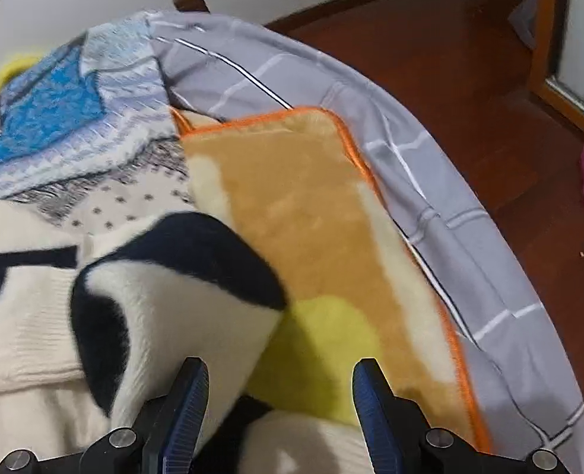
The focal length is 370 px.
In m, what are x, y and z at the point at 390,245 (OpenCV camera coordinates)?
(0.056, 0.004, 0.202)

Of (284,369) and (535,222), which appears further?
(535,222)

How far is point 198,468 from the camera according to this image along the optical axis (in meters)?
0.139

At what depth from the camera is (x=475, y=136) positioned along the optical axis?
85.9cm

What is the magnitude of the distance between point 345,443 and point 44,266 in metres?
0.227

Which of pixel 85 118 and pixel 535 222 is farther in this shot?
pixel 535 222

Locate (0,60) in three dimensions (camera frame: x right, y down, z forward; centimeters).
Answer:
(-109.5, -73.2, 95.2)

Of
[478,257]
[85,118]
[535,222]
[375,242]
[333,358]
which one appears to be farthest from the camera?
[535,222]

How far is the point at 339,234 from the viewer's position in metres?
0.212

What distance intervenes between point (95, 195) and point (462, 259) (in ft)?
0.927

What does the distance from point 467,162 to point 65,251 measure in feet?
2.839

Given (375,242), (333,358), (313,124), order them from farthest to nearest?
(313,124)
(375,242)
(333,358)

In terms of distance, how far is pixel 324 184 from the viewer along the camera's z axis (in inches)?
9.60

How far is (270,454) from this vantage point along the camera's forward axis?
0.145 meters

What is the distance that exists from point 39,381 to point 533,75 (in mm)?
1206

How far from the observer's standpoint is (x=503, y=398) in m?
0.147

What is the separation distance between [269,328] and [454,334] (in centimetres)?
9.3

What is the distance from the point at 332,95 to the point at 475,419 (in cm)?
28.6

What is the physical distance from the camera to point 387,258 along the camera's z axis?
19.6cm

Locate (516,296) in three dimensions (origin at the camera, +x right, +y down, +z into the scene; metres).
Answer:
(0.154, 0.036, 0.214)

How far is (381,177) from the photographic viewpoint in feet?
0.863

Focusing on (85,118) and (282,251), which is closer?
(282,251)

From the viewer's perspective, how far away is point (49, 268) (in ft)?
0.702
